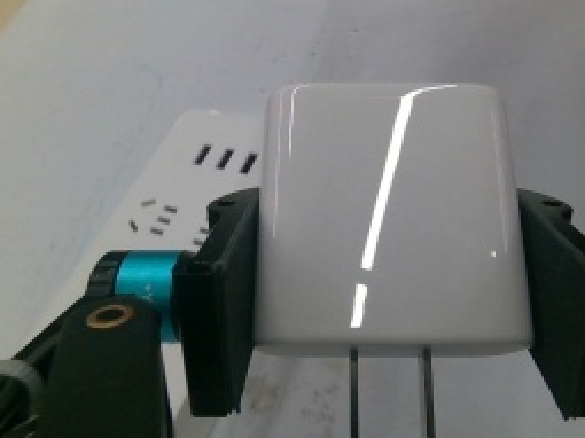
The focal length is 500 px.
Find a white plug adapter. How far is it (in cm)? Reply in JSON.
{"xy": [391, 280], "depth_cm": 9.1}
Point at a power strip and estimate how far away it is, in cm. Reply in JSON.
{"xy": [203, 166], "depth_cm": 25.0}
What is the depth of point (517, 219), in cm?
9.4
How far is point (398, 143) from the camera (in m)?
0.097
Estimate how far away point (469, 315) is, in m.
0.089
